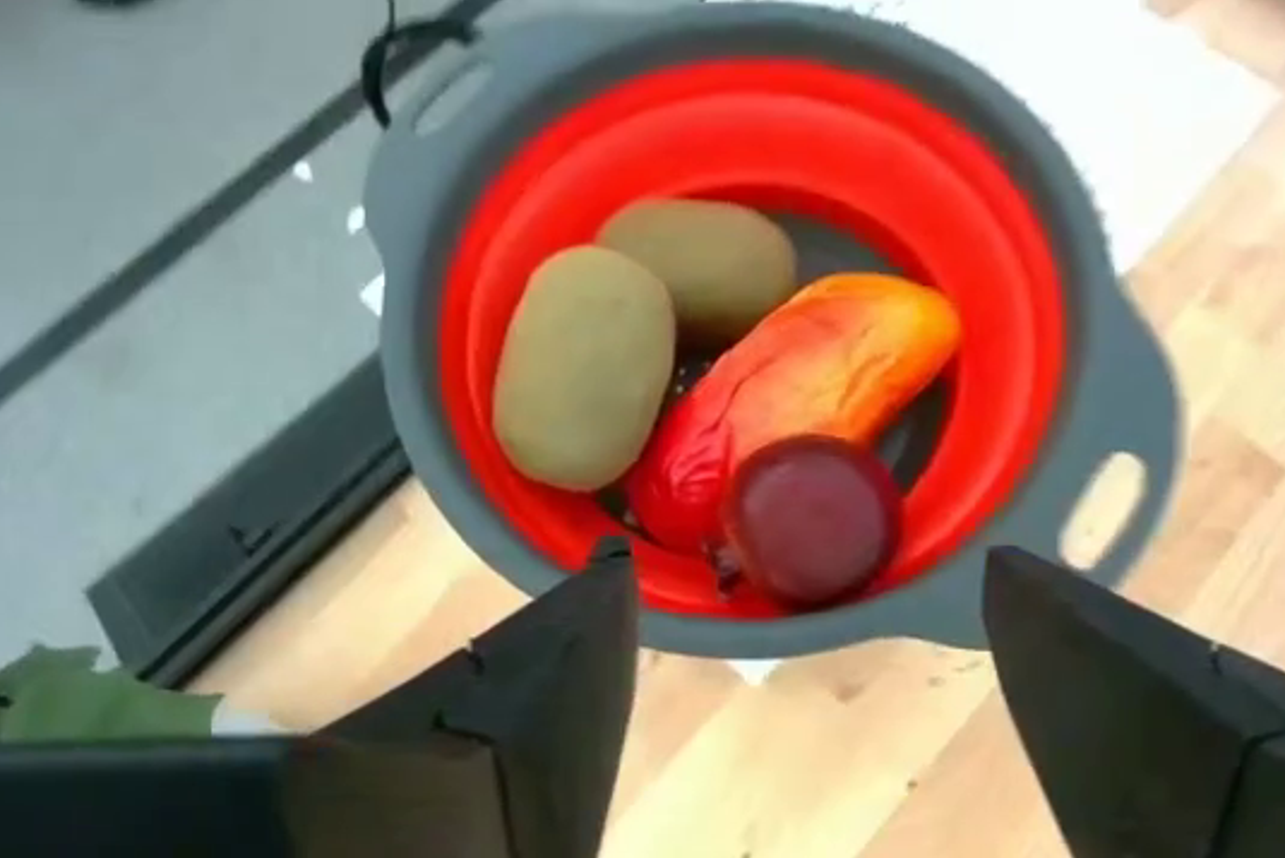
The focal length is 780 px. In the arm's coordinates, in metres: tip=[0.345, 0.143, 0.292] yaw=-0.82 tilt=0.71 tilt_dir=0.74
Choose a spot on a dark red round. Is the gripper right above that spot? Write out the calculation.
Dark red round: at (808, 513)
Where the gripper would land: (781, 635)
Error right in the picture ≈ 0.007 m
Error up in the picture ≈ 0.028 m
Picture right, in the arm's axes = (cos(yaw), sin(yaw)) = (cos(-0.82), sin(-0.82)) = (0.682, -0.731)
Picture up, in the arm's axes = (-sin(yaw), cos(yaw)) = (0.731, 0.682)
Move = error right × picture right + error up × picture up = 0.007 × (0.682, -0.731) + 0.028 × (0.731, 0.682) = (0.025, 0.014) m
Target = tip + move = (0.345, 0.143) + (0.025, 0.014) = (0.370, 0.157) m
Distance to move = √(0.025² + 0.014²) = 0.029 m
Lined up (within 0.02 m)? 0.029 ≥ 0.02, so no
